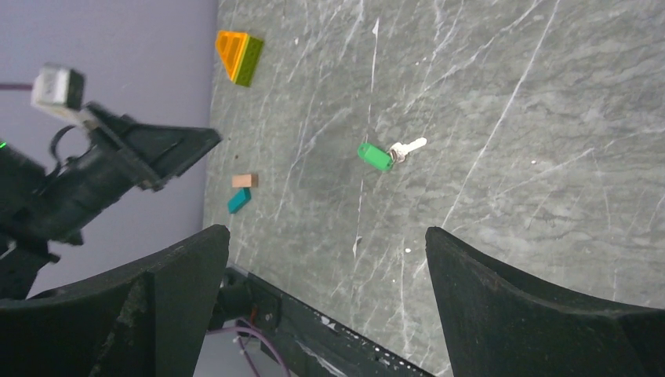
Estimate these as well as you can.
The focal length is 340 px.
Query: Which has the larger depth value, the surface at x=182, y=46 or the surface at x=303, y=176?
Result: The surface at x=182, y=46.
